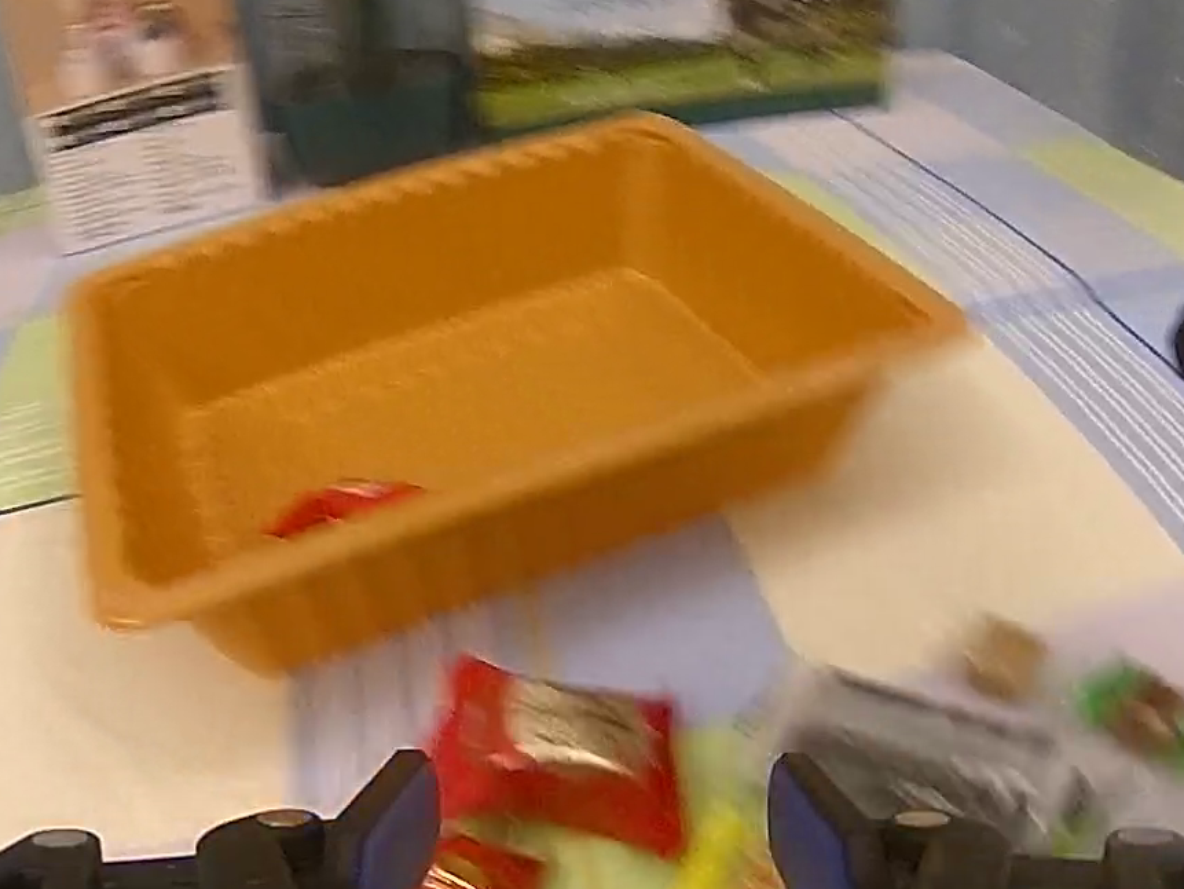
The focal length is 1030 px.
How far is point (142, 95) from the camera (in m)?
0.516
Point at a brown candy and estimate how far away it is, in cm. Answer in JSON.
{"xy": [997, 657], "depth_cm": 27.3}
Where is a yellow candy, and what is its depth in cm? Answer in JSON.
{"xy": [704, 864], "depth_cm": 23.2}
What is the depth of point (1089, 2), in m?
0.810
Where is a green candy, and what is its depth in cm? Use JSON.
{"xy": [1140, 709], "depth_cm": 25.1}
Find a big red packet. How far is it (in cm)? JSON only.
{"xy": [568, 768], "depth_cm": 23.4}
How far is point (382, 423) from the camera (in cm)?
38.8
